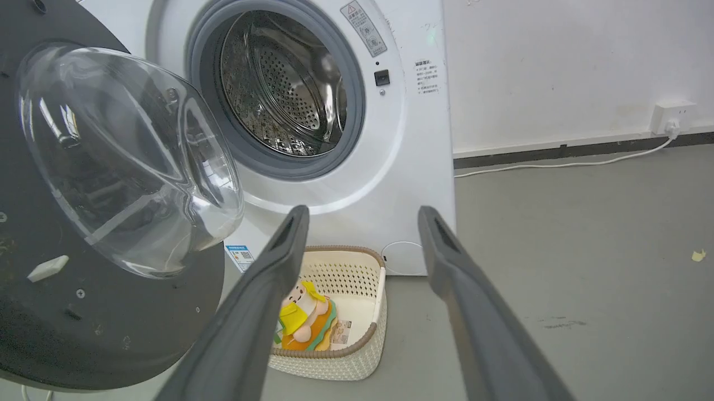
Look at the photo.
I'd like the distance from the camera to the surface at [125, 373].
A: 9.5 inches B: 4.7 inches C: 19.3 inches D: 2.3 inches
A
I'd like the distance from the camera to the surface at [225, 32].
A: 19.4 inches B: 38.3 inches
A
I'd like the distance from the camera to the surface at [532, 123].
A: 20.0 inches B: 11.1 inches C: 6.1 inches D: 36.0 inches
D
